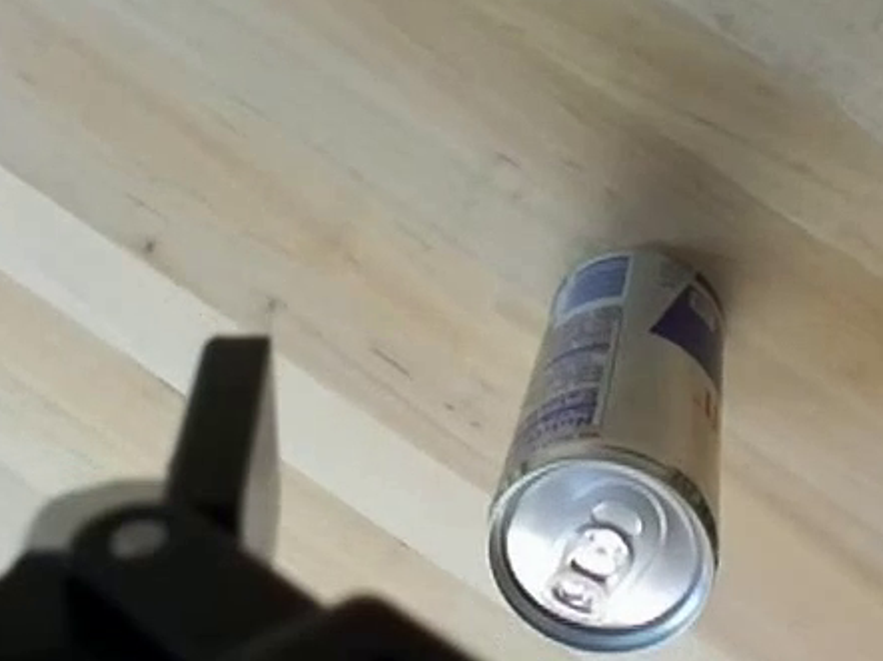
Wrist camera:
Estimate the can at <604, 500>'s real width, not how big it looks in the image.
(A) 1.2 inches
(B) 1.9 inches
B
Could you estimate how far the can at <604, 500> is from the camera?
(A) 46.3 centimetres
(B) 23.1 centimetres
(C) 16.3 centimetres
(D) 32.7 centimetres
D
